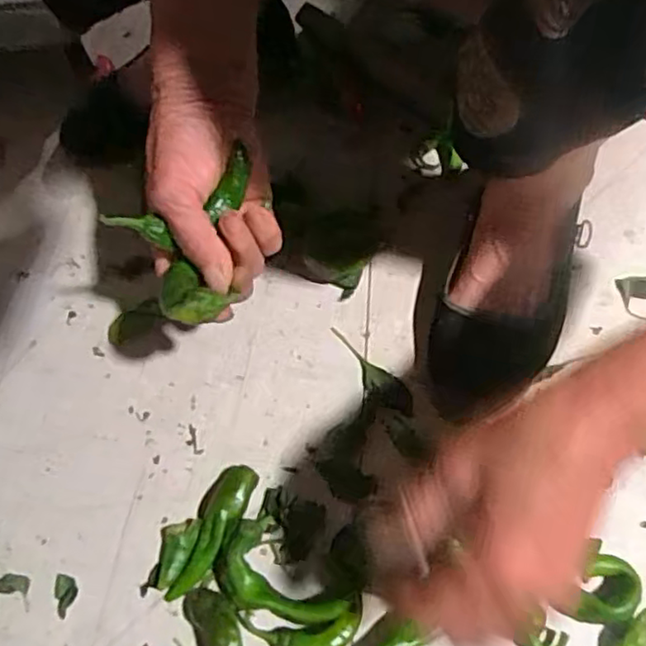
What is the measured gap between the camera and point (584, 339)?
1.563 feet

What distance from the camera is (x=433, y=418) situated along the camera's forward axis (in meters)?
0.438

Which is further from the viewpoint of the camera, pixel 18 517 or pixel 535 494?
pixel 18 517

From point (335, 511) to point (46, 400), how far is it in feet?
0.728

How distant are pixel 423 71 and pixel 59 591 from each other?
0.516m

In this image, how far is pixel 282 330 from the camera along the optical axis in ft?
1.599

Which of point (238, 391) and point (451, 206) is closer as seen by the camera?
point (238, 391)

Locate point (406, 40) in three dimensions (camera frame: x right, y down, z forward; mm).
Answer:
(80, -268, 594)

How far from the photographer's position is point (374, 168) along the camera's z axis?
573 millimetres

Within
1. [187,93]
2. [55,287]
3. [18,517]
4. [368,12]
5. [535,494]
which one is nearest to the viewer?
[535,494]

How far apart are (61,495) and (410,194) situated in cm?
36.2

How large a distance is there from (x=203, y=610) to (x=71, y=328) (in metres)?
0.237

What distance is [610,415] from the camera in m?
0.251

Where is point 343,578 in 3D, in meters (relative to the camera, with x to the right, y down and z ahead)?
(0.013, 0.157, 0.392)

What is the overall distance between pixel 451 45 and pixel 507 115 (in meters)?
0.370

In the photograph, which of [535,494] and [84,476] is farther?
[84,476]

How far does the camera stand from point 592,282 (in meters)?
0.496

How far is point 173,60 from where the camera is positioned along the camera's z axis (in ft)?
1.168

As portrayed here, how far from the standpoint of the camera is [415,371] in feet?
1.511

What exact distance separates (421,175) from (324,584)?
0.350m

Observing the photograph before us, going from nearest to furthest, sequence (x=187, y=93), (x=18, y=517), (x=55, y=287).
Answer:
(x=187, y=93), (x=18, y=517), (x=55, y=287)

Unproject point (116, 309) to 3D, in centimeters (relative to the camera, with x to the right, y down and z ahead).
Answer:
(-15.9, -1.1, 50.0)

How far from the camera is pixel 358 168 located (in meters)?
0.574
